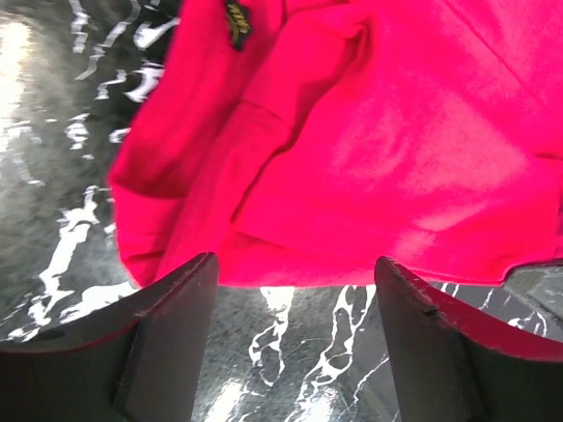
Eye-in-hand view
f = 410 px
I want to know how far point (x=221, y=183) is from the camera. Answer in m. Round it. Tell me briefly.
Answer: Measured from the camera, point (x=221, y=183) is 0.16 m away.
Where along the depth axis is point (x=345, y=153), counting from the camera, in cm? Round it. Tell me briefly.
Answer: The z-distance from the camera to point (x=345, y=153) is 17 cm.
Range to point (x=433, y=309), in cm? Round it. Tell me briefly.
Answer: Looking through the camera, point (x=433, y=309) is about 9 cm away.
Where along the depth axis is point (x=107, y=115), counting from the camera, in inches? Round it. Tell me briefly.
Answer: The camera is separated from point (x=107, y=115) by 6 in.
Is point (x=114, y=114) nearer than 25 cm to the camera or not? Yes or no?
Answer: Yes
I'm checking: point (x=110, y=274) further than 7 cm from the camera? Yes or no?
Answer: Yes
